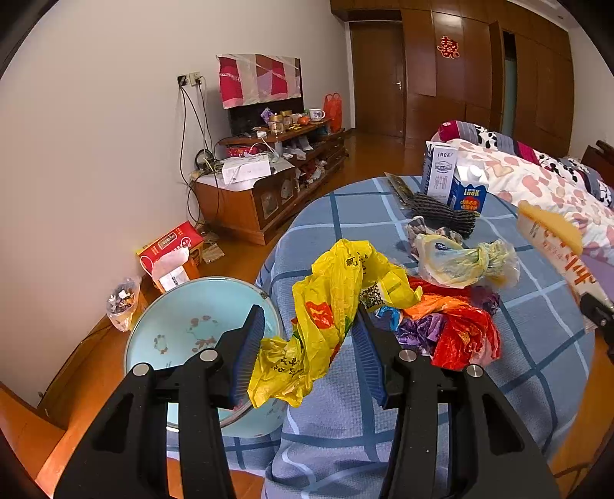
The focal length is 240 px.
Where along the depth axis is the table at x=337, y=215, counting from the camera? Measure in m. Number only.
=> 0.410
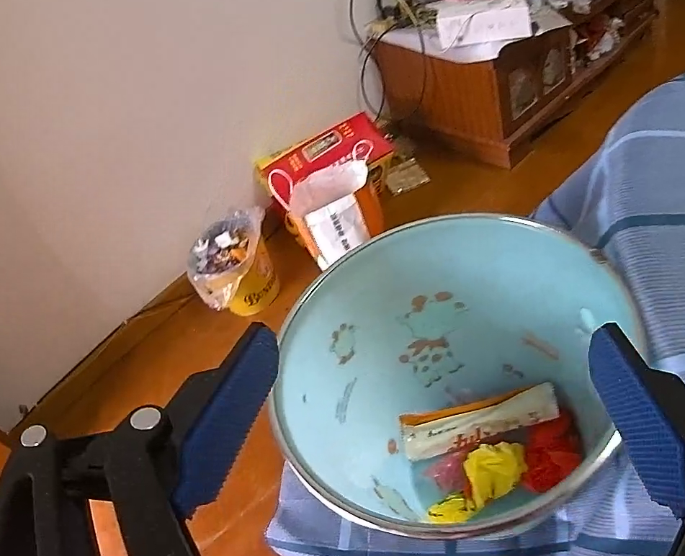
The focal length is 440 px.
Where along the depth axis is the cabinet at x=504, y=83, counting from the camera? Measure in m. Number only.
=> 1.044
